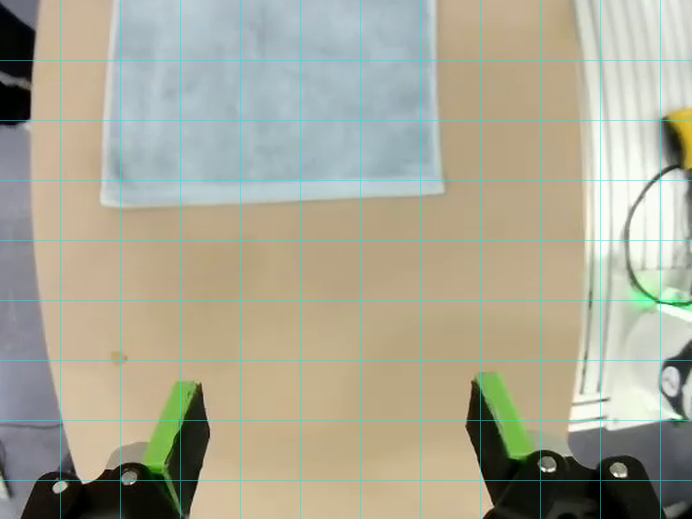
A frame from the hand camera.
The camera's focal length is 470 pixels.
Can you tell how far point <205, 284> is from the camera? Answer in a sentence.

It's 452 millimeters away.

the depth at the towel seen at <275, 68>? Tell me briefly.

Close to 423 millimeters.

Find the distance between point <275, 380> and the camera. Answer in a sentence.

Point <275, 380> sits about 464 millimeters away.

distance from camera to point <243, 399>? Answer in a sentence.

That's 468 millimeters.

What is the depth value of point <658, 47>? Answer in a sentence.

It's about 537 millimeters away.

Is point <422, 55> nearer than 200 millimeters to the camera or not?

no

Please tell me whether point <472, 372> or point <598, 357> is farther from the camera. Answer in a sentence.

Point <598, 357> is more distant.

